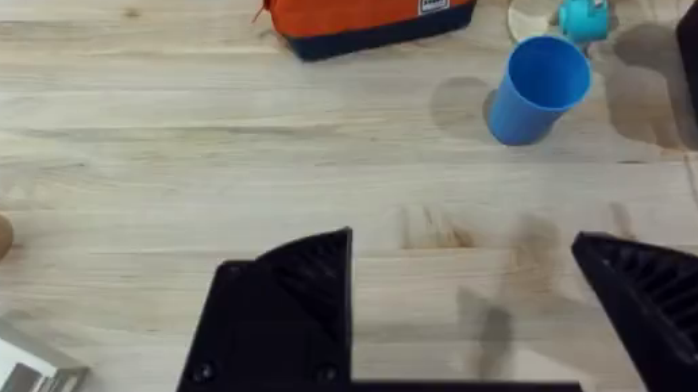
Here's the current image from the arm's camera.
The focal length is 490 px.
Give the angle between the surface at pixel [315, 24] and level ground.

About 65 degrees

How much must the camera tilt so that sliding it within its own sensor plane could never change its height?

About 18 degrees

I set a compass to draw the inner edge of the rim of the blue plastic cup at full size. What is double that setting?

About 0.07 m

